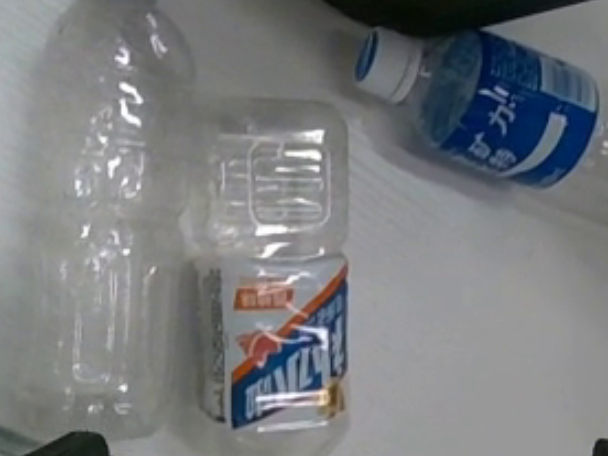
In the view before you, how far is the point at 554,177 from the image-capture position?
43.8 cm

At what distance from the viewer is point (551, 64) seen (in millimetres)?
426

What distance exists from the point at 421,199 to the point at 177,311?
0.147 m

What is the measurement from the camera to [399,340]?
17.98 inches

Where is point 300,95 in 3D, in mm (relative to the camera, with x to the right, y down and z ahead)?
(-1, -63, 439)

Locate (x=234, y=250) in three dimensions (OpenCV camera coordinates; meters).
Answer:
(-0.029, 0.010, 0.376)

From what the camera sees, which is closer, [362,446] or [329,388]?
[329,388]

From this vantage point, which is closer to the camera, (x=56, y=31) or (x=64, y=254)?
(x=64, y=254)

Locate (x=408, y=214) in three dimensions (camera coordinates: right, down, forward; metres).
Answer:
(0.056, -0.006, 0.459)

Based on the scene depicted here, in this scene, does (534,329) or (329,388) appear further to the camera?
(534,329)

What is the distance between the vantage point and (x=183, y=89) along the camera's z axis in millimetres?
384

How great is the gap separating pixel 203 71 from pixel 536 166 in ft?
0.547

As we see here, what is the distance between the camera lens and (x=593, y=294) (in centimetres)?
49.9

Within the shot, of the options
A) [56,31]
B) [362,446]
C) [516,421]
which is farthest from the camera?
[516,421]

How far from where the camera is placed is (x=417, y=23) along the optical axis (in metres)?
0.415

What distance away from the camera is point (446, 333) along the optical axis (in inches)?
18.36

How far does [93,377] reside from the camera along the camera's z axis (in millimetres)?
358

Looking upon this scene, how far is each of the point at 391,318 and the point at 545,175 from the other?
0.108 m

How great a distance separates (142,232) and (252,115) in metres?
0.068

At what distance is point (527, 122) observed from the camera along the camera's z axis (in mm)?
416

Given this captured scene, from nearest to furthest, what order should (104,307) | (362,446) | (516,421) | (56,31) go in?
(104,307)
(56,31)
(362,446)
(516,421)

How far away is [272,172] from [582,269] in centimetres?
21.8
